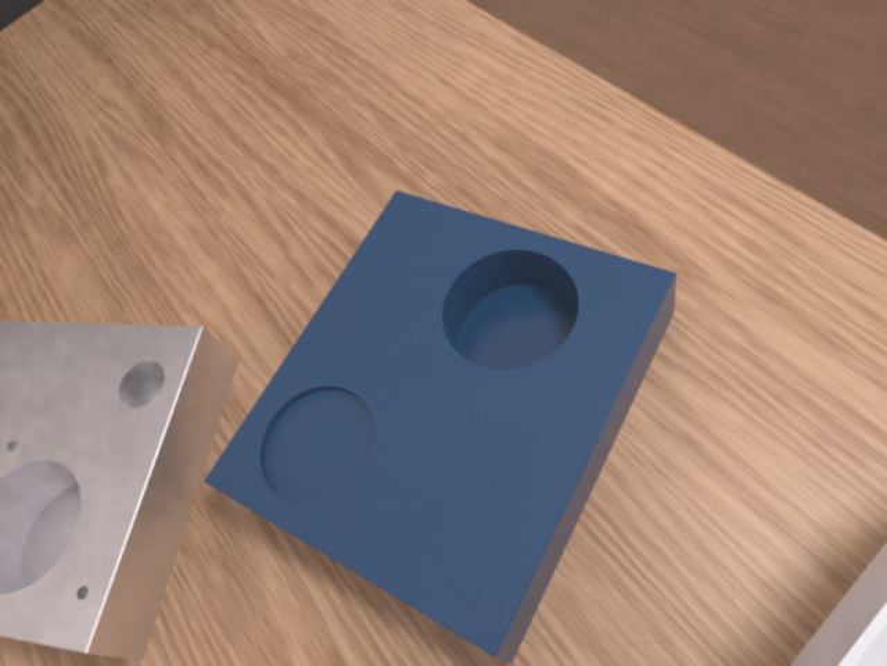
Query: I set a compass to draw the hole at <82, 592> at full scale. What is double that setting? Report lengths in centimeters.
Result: 0.5 cm
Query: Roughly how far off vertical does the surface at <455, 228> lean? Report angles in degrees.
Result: 90 deg
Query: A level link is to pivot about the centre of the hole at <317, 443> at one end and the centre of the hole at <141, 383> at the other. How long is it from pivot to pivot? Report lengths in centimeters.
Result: 8.8 cm
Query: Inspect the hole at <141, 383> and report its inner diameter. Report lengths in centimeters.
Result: 2.1 cm
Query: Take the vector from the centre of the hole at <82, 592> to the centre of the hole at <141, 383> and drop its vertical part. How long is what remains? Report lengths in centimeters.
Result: 8.3 cm
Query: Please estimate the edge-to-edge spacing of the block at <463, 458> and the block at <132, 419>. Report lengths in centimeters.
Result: 2.3 cm
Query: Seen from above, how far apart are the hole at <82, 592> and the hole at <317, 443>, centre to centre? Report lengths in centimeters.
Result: 10.0 cm
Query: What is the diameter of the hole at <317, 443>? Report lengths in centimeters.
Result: 4.6 cm
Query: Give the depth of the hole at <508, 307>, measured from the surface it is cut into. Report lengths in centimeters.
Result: 2.6 cm
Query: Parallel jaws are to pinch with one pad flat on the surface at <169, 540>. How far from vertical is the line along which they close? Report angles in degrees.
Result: 90 deg
